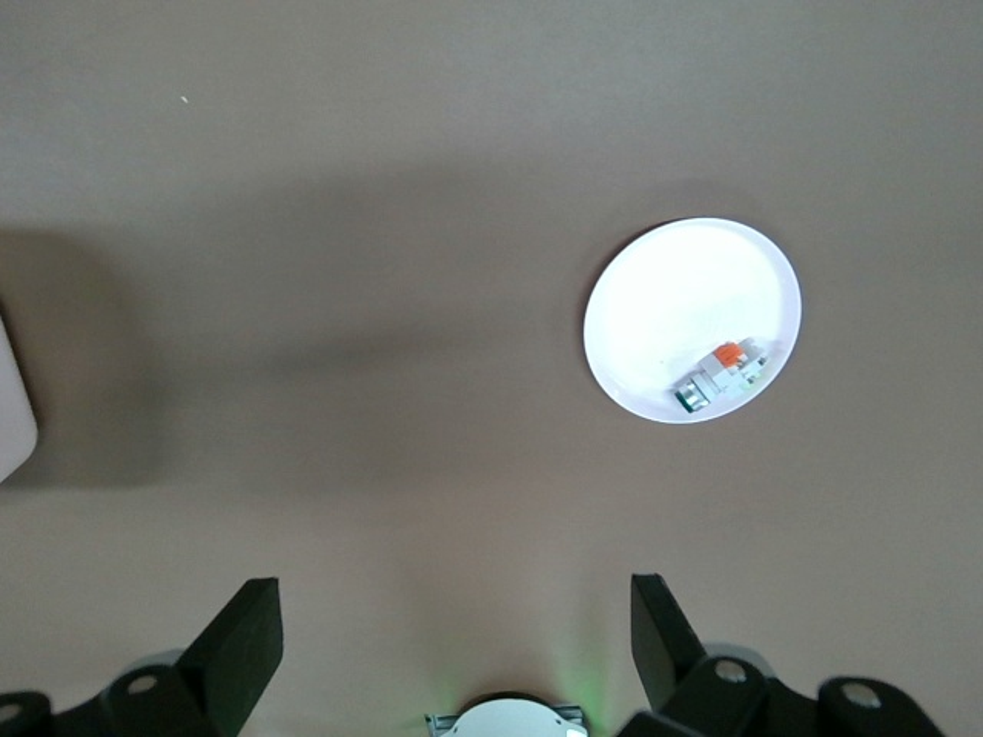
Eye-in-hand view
Input: How far is the white plate located at (698, 284) from me, looking through this camera, in millimetres?
Output: 508 mm
Input: Is the white plate located at (698, 284) more than 400 mm in width?
Output: No
